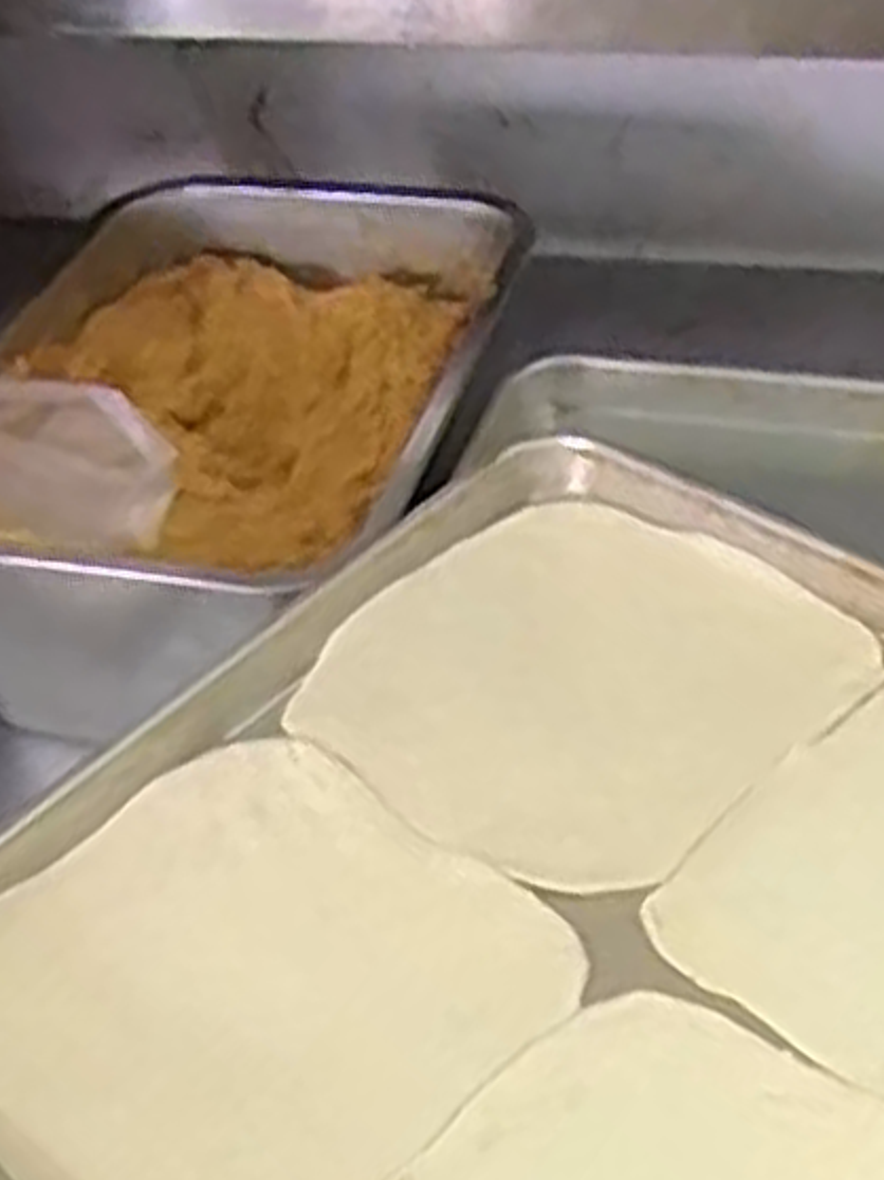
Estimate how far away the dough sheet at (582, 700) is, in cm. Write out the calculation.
Opposite edges: (417, 831), (732, 546)
Real size ≈ 17.0 cm
Size in pixels = √((732 − 417)² + (831 − 546)²) = 425 px
Focal length ≈ 1540 px
Depth = focal length × real size ÷ size in pixels = 1540 × 17.0 ÷ 425 = 61.6 cm
